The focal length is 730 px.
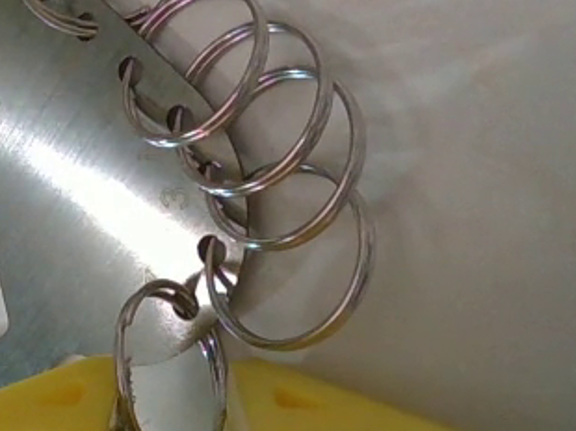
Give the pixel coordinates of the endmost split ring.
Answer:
(170,381)

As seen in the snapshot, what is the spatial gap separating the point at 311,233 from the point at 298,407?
22mm

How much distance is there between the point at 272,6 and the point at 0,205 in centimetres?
5.4

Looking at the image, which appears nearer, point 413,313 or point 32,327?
point 413,313

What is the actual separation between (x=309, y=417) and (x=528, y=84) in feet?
0.140

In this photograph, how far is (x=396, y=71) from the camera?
0.088m

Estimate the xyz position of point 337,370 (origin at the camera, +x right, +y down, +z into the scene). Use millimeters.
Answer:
(6, 19, 96)

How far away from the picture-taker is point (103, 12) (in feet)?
0.326

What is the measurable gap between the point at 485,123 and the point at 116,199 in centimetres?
5.0

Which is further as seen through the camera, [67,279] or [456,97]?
[67,279]

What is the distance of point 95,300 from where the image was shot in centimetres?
10.6

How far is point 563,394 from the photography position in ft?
0.284

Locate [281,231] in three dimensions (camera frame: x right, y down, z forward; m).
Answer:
(-0.001, 0.002, 0.096)

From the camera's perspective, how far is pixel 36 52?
104 millimetres

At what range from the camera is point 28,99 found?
0.106 m

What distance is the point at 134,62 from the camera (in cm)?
9.8

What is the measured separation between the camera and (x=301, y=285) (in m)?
0.096

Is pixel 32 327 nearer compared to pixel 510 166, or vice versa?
pixel 510 166
